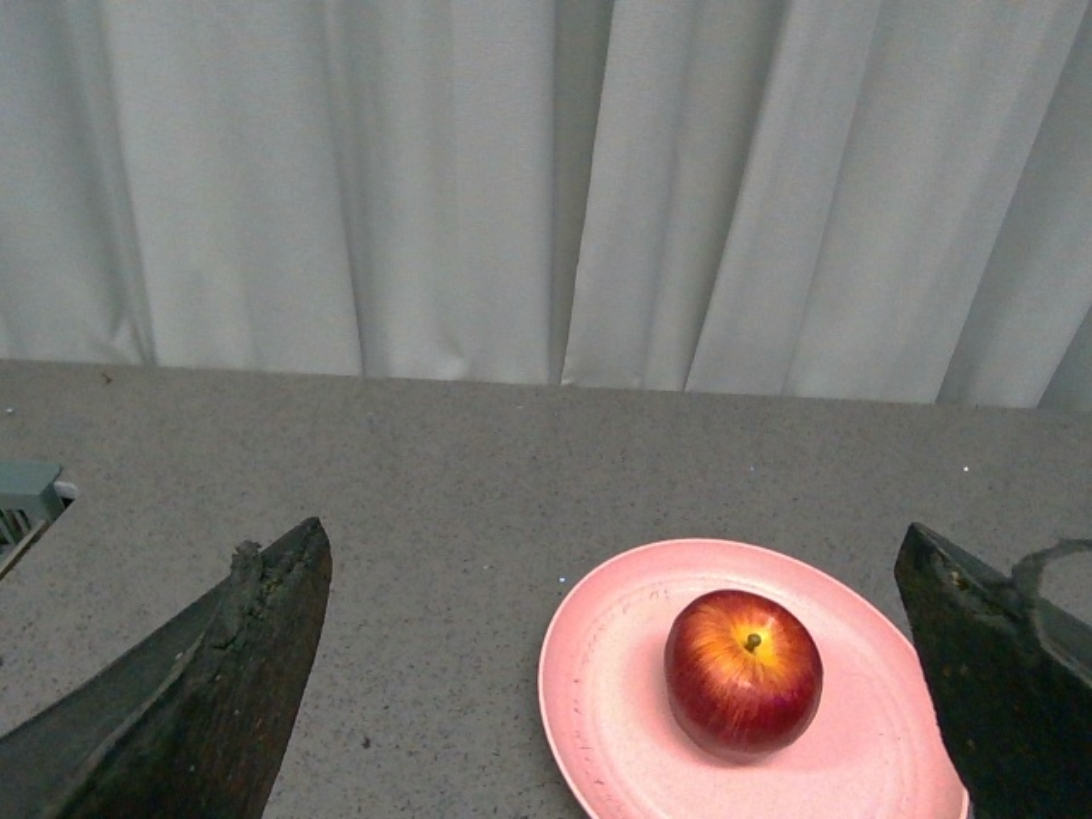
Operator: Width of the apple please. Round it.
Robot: 0.08 m
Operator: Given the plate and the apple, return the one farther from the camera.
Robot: The plate
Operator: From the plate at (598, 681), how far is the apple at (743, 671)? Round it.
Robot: 0.10 m
